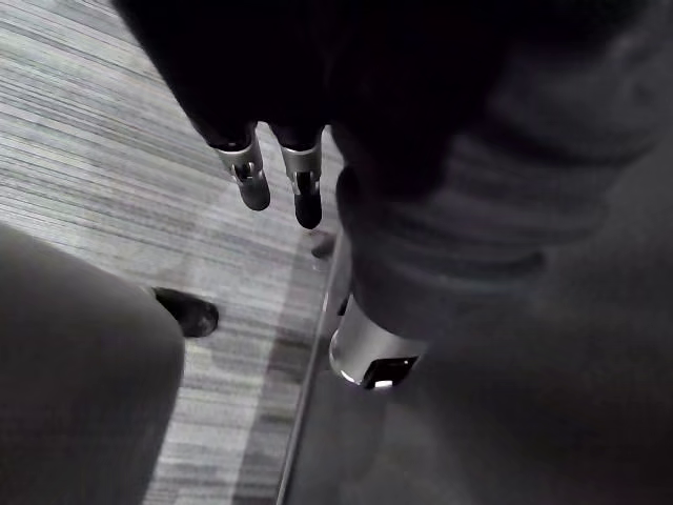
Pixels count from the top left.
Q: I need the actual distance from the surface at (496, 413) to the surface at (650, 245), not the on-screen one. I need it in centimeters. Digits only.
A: 8.9
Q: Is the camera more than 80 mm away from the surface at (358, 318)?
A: Yes.
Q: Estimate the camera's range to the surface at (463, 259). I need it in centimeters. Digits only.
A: 7.9
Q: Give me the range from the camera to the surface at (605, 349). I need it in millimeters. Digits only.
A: 105
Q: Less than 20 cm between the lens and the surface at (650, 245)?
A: Yes.
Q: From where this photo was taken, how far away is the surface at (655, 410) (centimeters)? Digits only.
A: 9.2
